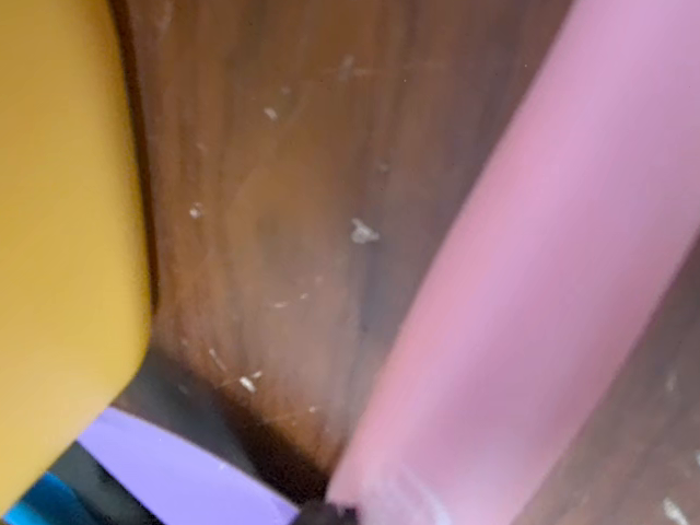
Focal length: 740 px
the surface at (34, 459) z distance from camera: 16.1 cm
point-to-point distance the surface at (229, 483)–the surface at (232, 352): 3.0 cm
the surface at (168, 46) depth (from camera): 12.1 cm
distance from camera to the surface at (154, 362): 21.6 cm
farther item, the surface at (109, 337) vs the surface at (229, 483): the surface at (229, 483)
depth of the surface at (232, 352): 17.8 cm
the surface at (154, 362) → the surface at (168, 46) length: 11.1 cm
